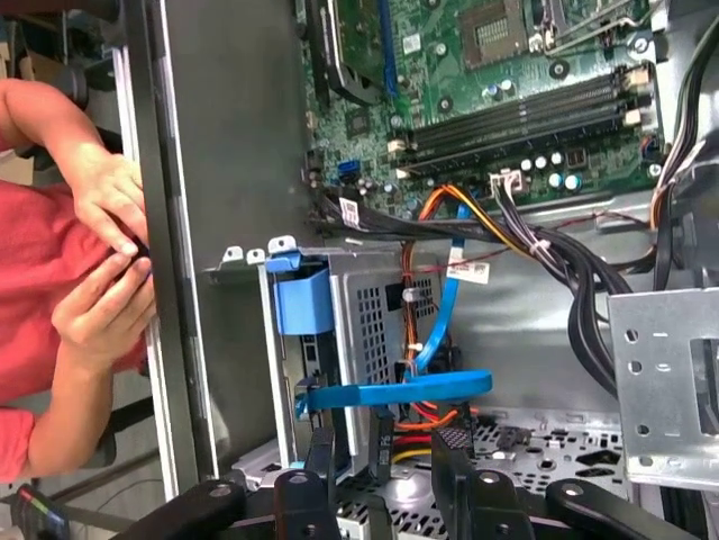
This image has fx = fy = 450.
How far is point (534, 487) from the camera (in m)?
0.226
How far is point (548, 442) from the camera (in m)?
0.274
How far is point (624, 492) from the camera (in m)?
0.210
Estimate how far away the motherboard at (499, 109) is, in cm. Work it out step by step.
Real span ≈ 24.9 cm
Edges: (307, 109), (655, 109)
Span in pixels = 655 - 307 = 348 px
Distance = focal length * real span / span in pixels = 450 * 24.9 / 348 = 32.2 cm
